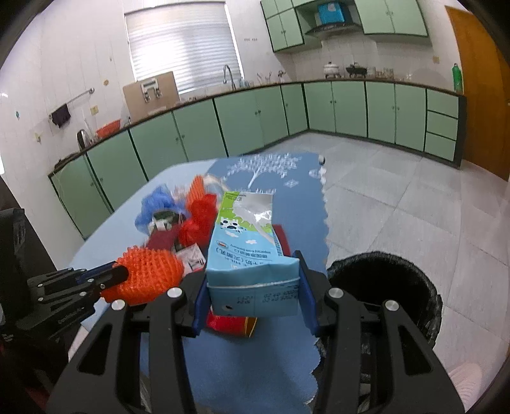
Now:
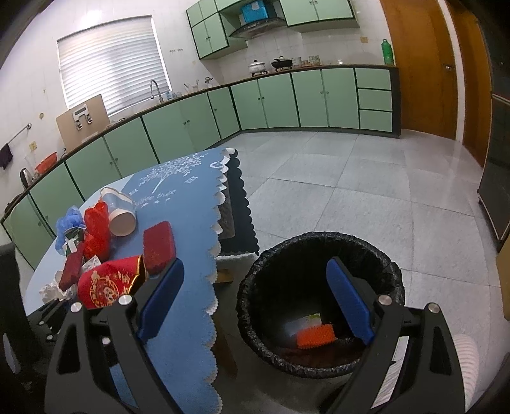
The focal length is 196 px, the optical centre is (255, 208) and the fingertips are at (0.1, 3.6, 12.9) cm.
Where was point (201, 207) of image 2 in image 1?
[309, 215]
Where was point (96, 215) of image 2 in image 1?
[208, 207]
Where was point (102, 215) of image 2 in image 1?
[213, 207]
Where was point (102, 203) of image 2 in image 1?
[214, 194]
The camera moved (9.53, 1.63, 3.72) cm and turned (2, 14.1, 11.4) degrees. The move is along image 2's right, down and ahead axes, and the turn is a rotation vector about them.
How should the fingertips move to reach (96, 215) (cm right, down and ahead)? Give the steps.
Same point in image 1: (208, 207)
Lens distortion: too large to triangulate
Depth by eye ~ 20.5 cm
Right of the camera ~ -22.1 cm
Down from the camera ~ 1.0 cm
From the fingertips = (right, down, depth) - fingertips = (-22.1, 1.0, 20.5) - (0.1, 3.6, 12.9) = (-22.2, -2.6, 7.6) cm
Between the fingers? no
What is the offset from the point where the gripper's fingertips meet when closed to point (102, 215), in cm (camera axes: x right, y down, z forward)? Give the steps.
Same point in image 1: (213, 207)
Lens distortion: too large to triangulate
Depth by eye ~ 21.0 cm
Right of the camera ~ -21.3 cm
Down from the camera ~ 0.9 cm
From the fingertips = (right, down, depth) - fingertips = (-21.3, 0.9, 21.0) - (0.1, 3.6, 12.9) = (-21.4, -2.7, 8.1) cm
Between the fingers? no
